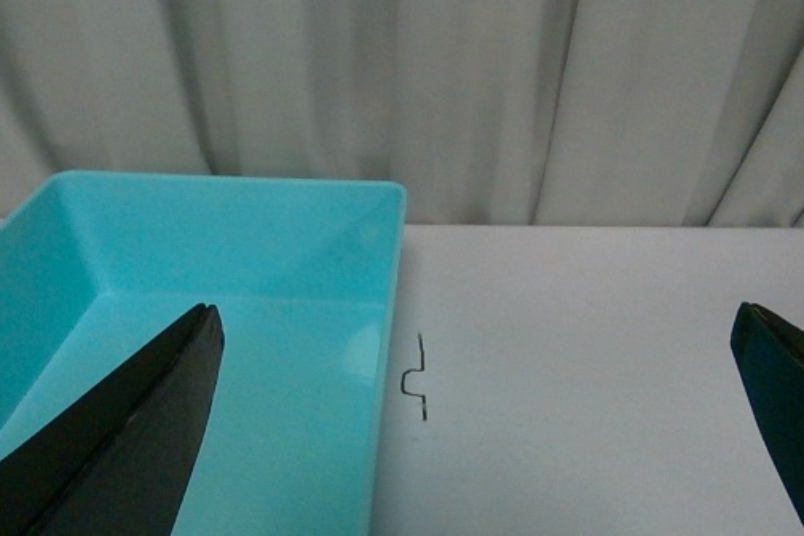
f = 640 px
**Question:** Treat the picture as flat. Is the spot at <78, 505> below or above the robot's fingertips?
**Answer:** below

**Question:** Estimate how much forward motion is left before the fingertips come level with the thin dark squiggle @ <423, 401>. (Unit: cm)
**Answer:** roughly 19.7 cm

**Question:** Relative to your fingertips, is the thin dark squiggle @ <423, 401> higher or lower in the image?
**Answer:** lower

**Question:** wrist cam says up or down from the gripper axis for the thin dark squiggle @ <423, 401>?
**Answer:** down

